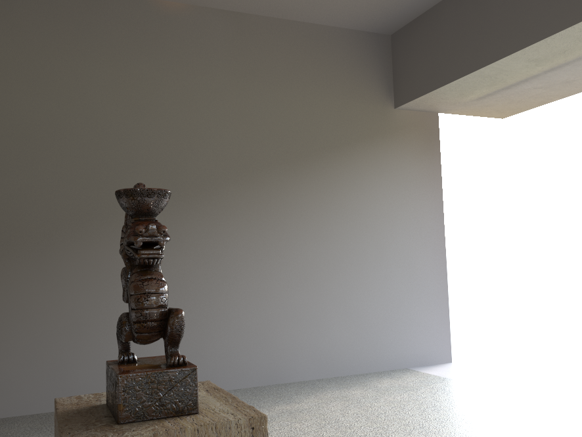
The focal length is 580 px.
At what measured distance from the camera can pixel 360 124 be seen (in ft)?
16.8

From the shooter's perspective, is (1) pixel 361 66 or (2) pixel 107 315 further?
(1) pixel 361 66

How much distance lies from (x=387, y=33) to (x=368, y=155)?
1.15 metres

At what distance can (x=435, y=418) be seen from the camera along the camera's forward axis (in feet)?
11.2

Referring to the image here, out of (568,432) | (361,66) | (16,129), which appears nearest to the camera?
(568,432)

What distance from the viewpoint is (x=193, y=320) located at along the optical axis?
438cm

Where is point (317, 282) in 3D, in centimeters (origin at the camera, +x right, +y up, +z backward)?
(22, -53, -482)

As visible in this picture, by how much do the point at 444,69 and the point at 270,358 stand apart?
2673 millimetres

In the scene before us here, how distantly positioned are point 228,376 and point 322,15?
302 centimetres

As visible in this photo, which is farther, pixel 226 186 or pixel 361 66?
pixel 361 66

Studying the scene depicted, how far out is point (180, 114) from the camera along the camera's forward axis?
4480 mm

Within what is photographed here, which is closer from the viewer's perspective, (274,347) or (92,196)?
(92,196)

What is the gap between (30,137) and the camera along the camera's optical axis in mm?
4040

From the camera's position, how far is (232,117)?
15.3 ft

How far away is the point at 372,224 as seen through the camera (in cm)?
508

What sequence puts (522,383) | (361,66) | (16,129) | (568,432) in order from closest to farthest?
(568,432)
(16,129)
(522,383)
(361,66)

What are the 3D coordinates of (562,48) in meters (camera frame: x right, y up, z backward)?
(1.82, 1.14, -3.89)

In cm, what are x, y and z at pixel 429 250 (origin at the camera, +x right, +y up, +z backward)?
(126, -29, -529)

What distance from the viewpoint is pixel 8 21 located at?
4.05 meters

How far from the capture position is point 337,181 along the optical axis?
196 inches

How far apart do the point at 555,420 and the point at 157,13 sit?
12.8 feet

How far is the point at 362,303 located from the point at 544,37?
2466 mm

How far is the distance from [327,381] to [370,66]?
276 centimetres
